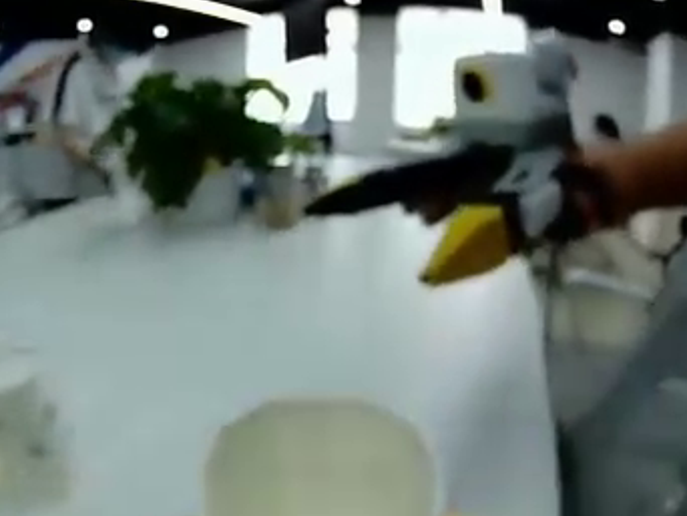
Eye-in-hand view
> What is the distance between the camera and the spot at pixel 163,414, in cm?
28.1 cm
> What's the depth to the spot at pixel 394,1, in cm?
476.3 cm
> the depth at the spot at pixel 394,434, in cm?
9.7 cm
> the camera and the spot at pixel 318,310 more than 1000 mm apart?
no
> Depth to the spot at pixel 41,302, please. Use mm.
459 mm
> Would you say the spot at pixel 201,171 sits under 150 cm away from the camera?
yes
